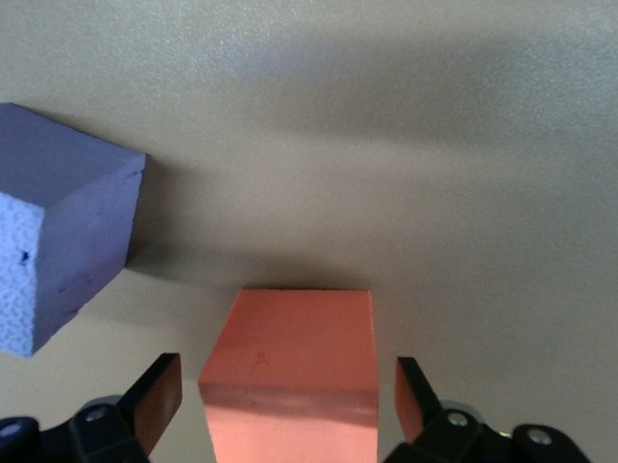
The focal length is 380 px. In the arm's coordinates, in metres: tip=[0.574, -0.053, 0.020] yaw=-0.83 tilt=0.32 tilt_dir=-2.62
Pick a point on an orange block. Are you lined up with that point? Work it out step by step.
Orange block: at (289, 357)
Going straight down, the gripper lands at: (288, 376)
Error right in the image ~ 0.004 m
Error up in the image ~ 0.026 m
Image right, in the arm's axes = (cos(yaw), sin(yaw)) = (cos(-0.83), sin(-0.83)) = (0.675, -0.738)
Image up, in the arm's axes = (-sin(yaw), cos(yaw)) = (0.738, 0.675)
Move = error right * image right + error up * image up = 0.004 * (0.675, -0.738) + 0.026 * (0.738, 0.675) = (0.022, 0.015) m
Goal = tip + move = (0.574, -0.053) + (0.022, 0.015) = (0.596, -0.038) m
Distance to move = sqrt(0.022**2 + 0.015**2) = 0.027 m
Lined up (within 0.02 m)? 0.027 >= 0.02, so no
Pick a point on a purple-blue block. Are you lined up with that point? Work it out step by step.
Purple-blue block: at (59, 251)
Going straight down, the gripper lands at: (288, 376)
Error right in the image ~ -0.064 m
Error up in the image ~ 0.074 m
Image right, in the arm's axes = (cos(yaw), sin(yaw)) = (cos(-0.83), sin(-0.83)) = (0.675, -0.738)
Image up, in the arm's axes = (-sin(yaw), cos(yaw)) = (0.738, 0.675)
Move = error right * image right + error up * image up = -0.064 * (0.675, -0.738) + 0.074 * (0.738, 0.675) = (0.011, 0.097) m
Goal = tip + move = (0.574, -0.053) + (0.011, 0.097) = (0.585, 0.044) m
Distance to move = sqrt(0.011**2 + 0.097**2) = 0.098 m
Lined up (within 0.02 m)? 0.098 >= 0.02, so no
